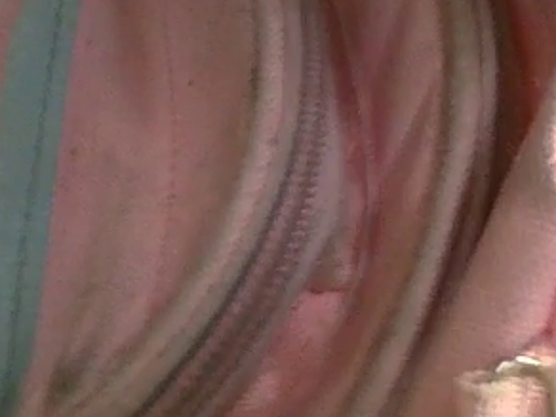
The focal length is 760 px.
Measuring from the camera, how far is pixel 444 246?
3.53 inches

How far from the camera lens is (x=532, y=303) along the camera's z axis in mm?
71

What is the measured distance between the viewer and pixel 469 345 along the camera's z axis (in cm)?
7.4

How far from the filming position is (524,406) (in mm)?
70

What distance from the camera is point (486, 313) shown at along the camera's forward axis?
7.3cm

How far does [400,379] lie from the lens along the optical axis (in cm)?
8.5
